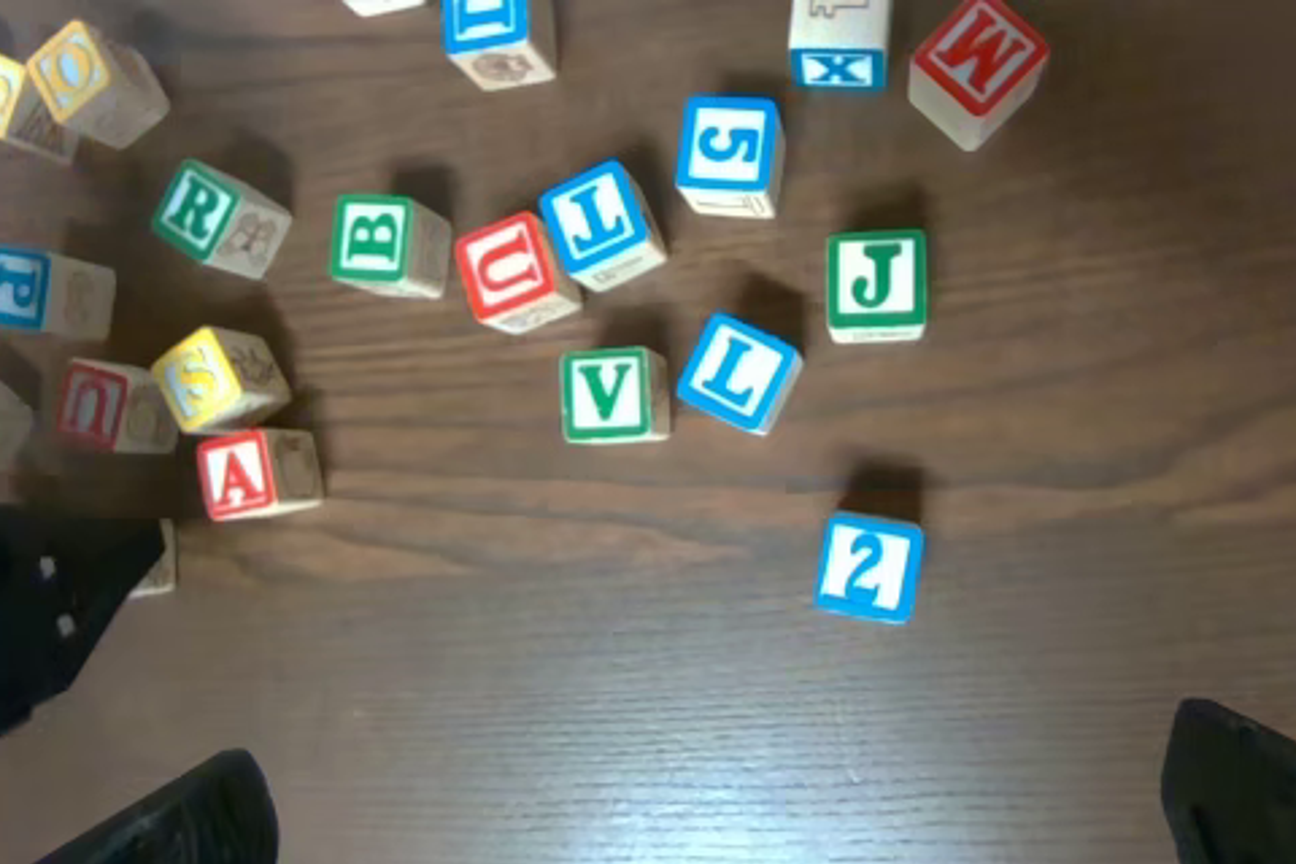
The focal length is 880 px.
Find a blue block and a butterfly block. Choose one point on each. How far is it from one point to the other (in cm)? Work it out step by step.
Blue block: pixel (17, 268), depth ≈ 33.8 cm
Butterfly block: pixel (870, 552), depth ≈ 27.2 cm
Gap across the image ≈ 33.5 cm
Depth gap = 33.8 - 27.2 = 6.6 cm
Straight-line distance = √(gap across the image² + depth gap²) = √(33.5² + 6.6²) = 34.1 cm
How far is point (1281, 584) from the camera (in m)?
0.28
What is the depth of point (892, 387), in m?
0.30
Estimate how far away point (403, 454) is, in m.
0.34
